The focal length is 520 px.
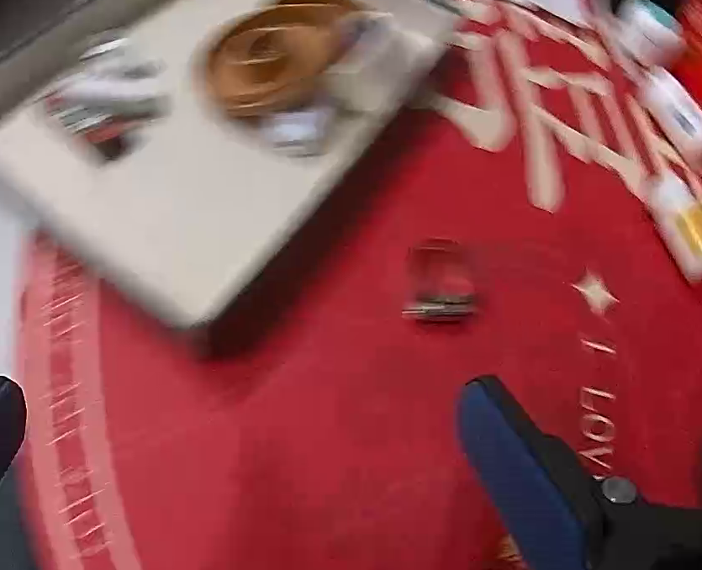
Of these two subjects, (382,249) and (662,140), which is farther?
(662,140)

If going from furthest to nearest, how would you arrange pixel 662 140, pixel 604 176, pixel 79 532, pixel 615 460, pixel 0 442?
pixel 662 140
pixel 604 176
pixel 615 460
pixel 79 532
pixel 0 442

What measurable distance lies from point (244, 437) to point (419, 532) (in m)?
0.08

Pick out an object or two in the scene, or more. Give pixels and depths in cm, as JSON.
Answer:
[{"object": "jar", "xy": [441, 282], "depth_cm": 25.0}, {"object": "round brown dish", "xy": [277, 54], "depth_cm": 25.6}, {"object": "white tray", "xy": [168, 232], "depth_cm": 23.0}, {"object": "round red mat", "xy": [337, 500], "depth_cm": 19.4}]

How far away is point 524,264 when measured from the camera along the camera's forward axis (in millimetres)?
267

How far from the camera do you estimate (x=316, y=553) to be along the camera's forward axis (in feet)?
0.60

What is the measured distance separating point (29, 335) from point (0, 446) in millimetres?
130

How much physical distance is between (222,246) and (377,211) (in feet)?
0.27

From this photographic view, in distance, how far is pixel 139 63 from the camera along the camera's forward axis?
0.27 metres

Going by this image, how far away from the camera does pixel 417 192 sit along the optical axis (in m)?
0.28

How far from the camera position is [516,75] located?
35.2cm

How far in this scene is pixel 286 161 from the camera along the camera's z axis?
26.3 cm

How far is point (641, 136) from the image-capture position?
13.84 inches

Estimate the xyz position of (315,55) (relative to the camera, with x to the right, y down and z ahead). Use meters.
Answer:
(-0.016, -0.123, 0.261)

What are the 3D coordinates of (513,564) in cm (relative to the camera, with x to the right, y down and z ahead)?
(7.5, 11.9, 19.3)

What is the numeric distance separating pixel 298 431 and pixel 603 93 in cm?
35.3

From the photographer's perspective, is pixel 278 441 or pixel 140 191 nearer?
pixel 278 441

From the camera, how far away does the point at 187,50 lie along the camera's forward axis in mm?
295
